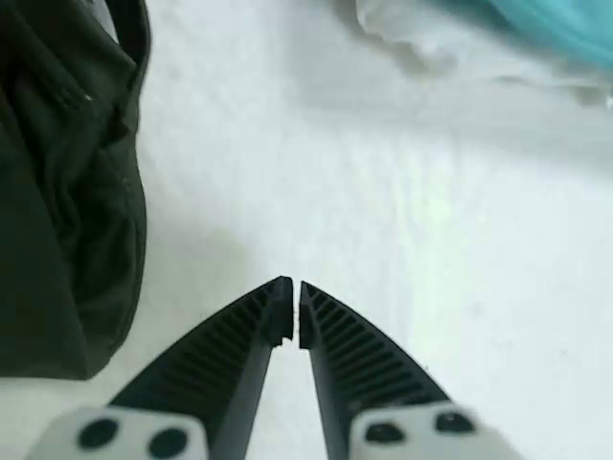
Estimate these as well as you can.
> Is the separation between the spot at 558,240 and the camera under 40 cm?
yes
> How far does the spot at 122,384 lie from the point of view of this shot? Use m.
0.148 m
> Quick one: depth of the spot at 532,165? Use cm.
16.8 cm
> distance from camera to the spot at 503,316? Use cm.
16.5 cm
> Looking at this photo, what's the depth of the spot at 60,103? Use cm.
14.2 cm
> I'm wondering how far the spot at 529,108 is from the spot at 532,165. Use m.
0.022 m
